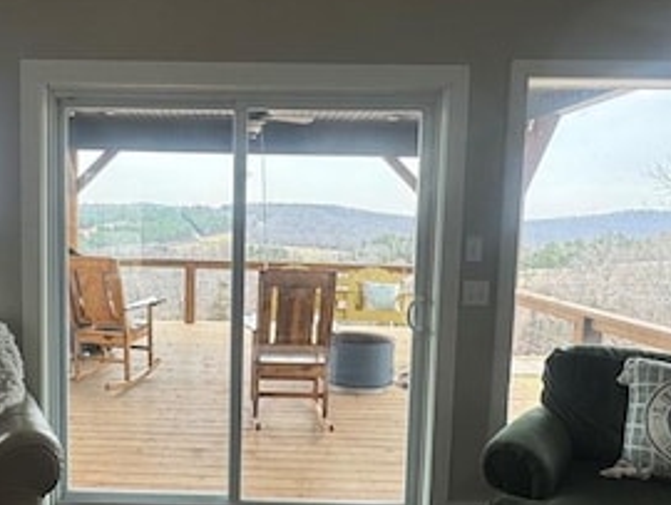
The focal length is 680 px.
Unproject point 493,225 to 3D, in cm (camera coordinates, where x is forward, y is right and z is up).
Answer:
(301, 63, 11)

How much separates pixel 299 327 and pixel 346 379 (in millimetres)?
362

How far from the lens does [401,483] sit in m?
3.19

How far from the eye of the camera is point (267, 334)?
3060 mm

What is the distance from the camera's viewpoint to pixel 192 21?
2.78m

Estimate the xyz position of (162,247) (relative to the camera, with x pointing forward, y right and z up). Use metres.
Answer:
(2.97, -0.79, 0.02)

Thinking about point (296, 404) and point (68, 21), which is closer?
point (68, 21)

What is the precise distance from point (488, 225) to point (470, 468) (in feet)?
3.50

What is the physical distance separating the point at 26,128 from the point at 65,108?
215mm

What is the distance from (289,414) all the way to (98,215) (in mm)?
1282

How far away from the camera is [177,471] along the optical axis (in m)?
3.07

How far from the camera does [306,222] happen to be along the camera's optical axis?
9.89 feet

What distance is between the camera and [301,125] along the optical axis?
2.97 metres

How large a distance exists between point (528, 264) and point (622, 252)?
43 cm

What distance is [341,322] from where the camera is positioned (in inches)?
123

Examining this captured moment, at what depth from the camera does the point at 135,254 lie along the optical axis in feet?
9.73

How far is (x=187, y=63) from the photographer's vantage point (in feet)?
9.11

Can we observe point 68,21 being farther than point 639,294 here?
No

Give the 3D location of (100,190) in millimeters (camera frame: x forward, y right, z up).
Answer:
(2912, -1054, 274)

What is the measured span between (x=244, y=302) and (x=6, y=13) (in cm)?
157
